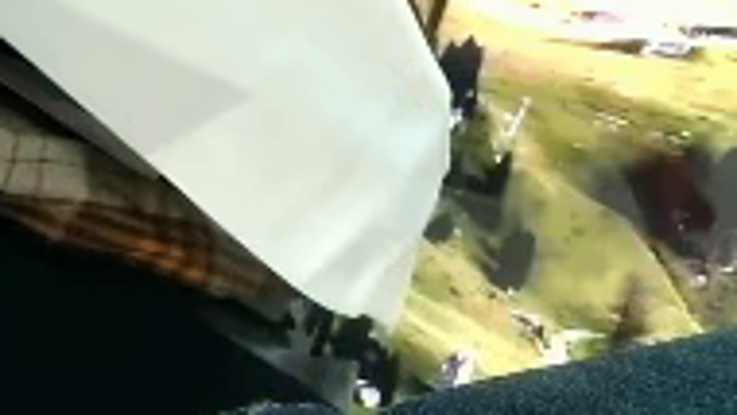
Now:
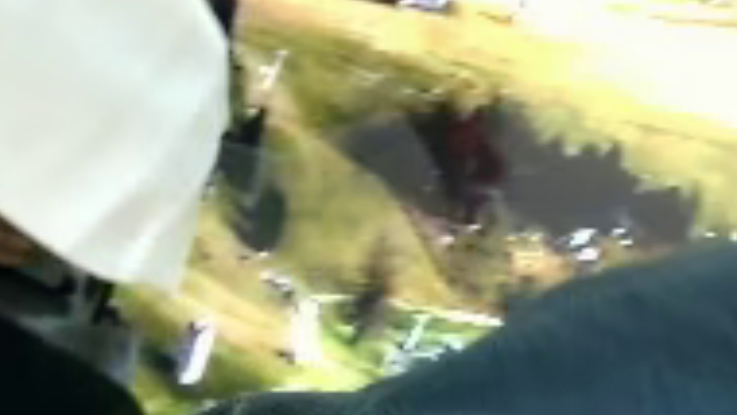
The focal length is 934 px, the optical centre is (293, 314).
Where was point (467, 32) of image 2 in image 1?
[713, 77]
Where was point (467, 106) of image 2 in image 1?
[719, 149]
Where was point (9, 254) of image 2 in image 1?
[246, 286]
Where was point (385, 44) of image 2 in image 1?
[629, 91]
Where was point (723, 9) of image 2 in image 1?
out of view
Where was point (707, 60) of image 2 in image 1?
out of view
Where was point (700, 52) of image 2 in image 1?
out of view
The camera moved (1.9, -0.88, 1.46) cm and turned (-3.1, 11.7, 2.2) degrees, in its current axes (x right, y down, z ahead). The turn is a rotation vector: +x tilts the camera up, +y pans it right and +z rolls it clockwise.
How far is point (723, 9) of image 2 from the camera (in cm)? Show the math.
Same point in image 1: out of view, so can't triangulate
Estimated depth ≈ 40.7 cm
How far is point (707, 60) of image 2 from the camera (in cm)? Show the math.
Same point in image 1: out of view, so can't triangulate
Estimated depth ≈ 40.6 cm
